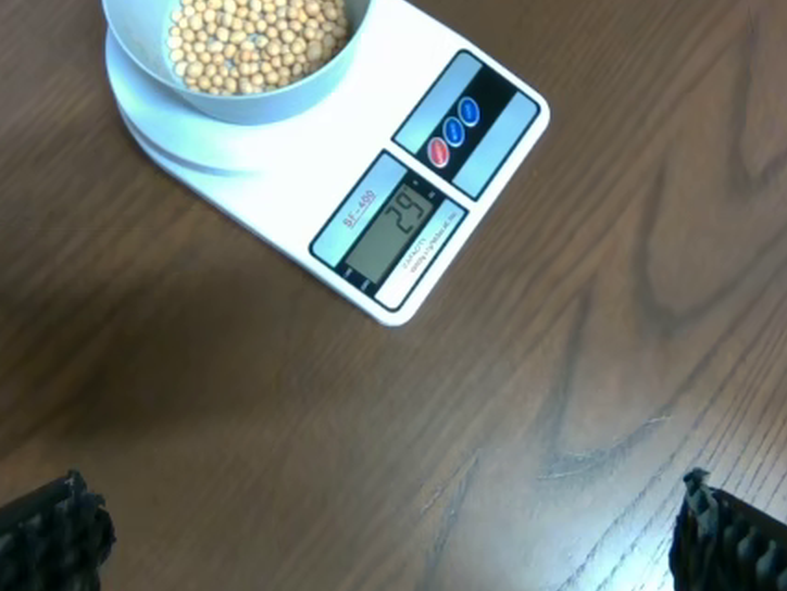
Operator: In this wrist-cam shot, is the scale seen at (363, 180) right of the fingers? Write 1 for yes and 0 for no.
Robot: 0
Operator: How far does the scale lie from the point of view of this shot, in inches? A rough figure will do. Reply in plain English.
Robot: The camera sees the scale at a depth of 12 in.
Operator: How far is the fingertip position from the display, in inches? A rough figure will do. Reply in plain English.
Robot: The Euclidean distance from the gripper fingertips to the display is 9 in.
